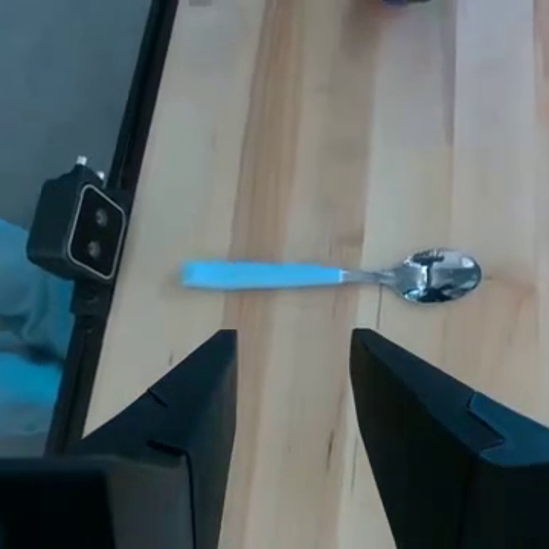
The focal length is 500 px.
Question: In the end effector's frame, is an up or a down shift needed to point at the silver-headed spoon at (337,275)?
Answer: down

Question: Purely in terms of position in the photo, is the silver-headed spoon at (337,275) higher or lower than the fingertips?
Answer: higher

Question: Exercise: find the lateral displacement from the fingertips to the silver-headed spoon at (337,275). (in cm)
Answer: right: 3.0 cm

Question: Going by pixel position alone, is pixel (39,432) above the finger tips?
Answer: no

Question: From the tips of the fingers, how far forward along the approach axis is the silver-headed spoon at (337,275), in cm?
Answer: about 15.3 cm

